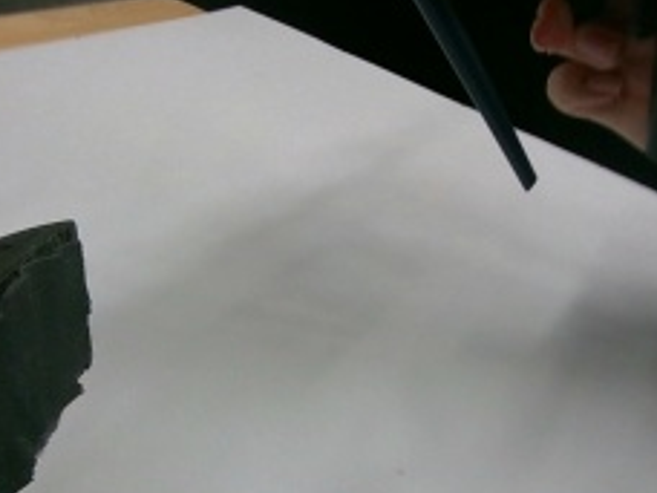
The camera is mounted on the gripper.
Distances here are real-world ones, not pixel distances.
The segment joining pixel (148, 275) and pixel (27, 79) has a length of 21 cm.
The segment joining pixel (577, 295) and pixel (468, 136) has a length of 18 cm.
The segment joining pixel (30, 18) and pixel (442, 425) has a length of 49 cm.
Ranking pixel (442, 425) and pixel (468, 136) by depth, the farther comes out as pixel (468, 136).
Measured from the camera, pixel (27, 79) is 41 cm away.
